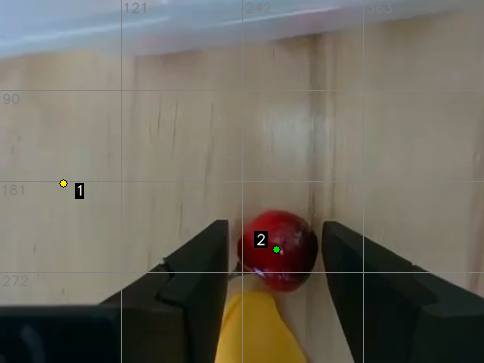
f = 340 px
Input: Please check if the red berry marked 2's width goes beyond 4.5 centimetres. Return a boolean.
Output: False
